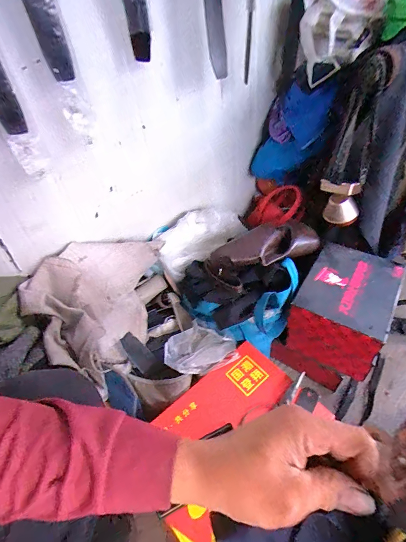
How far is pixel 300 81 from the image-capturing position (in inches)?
24.61

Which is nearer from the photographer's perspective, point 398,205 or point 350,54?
point 350,54

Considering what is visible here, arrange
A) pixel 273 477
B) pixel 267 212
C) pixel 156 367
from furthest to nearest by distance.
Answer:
pixel 267 212 > pixel 156 367 > pixel 273 477

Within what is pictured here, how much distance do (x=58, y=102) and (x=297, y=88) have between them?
1.551ft

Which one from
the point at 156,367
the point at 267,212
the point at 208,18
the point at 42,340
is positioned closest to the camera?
the point at 208,18

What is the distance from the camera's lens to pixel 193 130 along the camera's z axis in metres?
0.664

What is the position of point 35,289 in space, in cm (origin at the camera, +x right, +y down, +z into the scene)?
(-29.2, 3.2, 52.7)

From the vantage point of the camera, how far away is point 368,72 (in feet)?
1.579

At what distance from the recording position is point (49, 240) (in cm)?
57.2

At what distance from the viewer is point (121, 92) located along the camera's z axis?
0.469 meters

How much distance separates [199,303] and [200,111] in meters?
0.401

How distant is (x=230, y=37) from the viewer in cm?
50.7

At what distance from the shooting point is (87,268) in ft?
1.848

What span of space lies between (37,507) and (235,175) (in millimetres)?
762

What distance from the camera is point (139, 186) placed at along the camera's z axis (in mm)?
640

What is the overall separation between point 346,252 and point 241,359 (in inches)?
12.22

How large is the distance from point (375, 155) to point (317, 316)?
0.318m

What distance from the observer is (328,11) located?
1.812 ft

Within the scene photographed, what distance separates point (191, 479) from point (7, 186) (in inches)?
19.57

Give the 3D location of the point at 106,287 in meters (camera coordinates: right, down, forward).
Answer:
(-0.189, 0.033, 0.590)

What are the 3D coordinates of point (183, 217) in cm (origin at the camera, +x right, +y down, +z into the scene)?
(-4.7, -12.7, 71.7)

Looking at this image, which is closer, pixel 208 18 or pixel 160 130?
pixel 208 18

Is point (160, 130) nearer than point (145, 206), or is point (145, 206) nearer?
point (160, 130)
